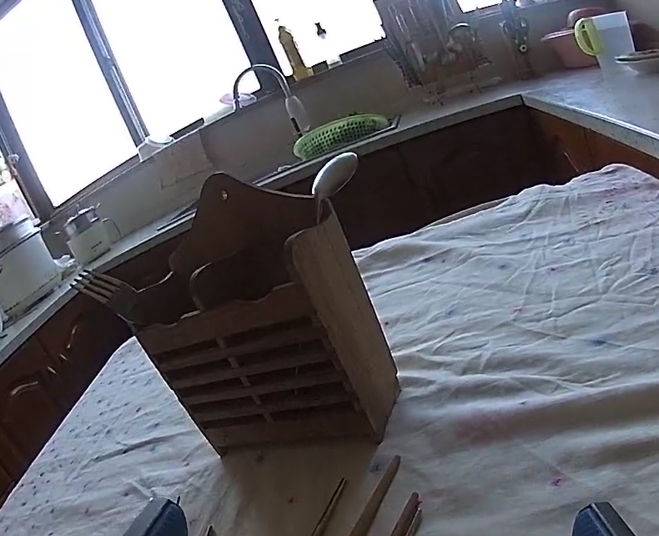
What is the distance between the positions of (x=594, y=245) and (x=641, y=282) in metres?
0.09

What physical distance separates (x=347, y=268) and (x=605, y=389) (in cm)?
17.1

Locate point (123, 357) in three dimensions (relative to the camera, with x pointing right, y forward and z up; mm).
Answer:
(-307, 710, -122)

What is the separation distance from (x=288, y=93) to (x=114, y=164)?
1.01 metres

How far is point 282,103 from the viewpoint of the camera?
1.84 m

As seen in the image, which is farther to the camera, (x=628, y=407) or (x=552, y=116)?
(x=552, y=116)

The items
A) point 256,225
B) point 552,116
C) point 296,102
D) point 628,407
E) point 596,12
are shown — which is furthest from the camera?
point 296,102

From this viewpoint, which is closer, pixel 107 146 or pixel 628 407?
pixel 628 407

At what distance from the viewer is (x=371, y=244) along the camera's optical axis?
143.8 centimetres

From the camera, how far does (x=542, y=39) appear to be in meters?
1.49

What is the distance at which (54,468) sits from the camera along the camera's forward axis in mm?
473

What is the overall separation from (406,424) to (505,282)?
177 millimetres

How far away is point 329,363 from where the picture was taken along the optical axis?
0.973 feet

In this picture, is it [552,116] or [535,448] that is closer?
[535,448]

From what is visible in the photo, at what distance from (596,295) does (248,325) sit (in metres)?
0.25

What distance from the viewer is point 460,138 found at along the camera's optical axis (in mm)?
1295

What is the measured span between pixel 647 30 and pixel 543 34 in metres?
0.36

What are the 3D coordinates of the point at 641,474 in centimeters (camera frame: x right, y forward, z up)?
(14.7, 19.6, -9.3)

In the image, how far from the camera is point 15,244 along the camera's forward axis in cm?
153.2

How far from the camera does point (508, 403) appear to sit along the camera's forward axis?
11.29 inches

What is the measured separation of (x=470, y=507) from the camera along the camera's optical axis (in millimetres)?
229

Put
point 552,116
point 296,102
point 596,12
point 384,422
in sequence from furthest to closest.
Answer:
point 296,102 > point 596,12 > point 552,116 > point 384,422

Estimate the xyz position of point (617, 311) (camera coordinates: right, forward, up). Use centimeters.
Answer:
(20.1, 32.1, -2.4)
